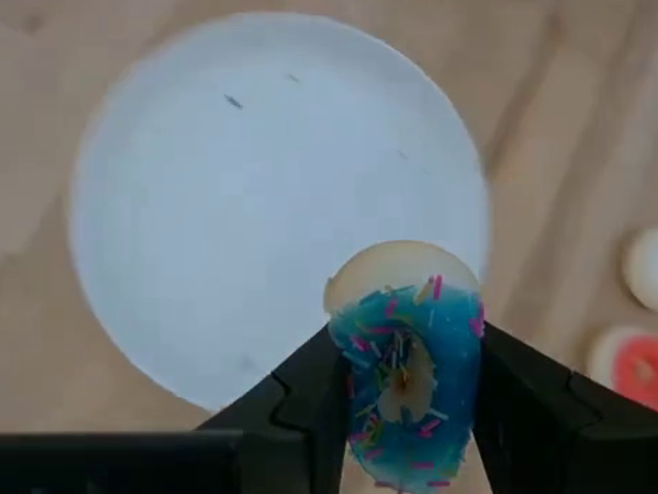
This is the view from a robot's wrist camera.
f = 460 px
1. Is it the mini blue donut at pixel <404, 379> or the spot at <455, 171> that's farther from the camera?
spot at <455, 171>
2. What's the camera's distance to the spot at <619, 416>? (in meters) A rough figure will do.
0.06
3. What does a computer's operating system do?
It manages the computer's hardware and lets other programs run on it.
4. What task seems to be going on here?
The gripper seems to be moving a donut onto or off a plate.
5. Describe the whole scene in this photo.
A black gripper holds a toy-like donut with blue icing and colorful sprinkles near the edge of a round white plate. The plate sits on a light wood-look surface. At the right edge, a pinkish-red topped item and a pale rounded item are partly in view.
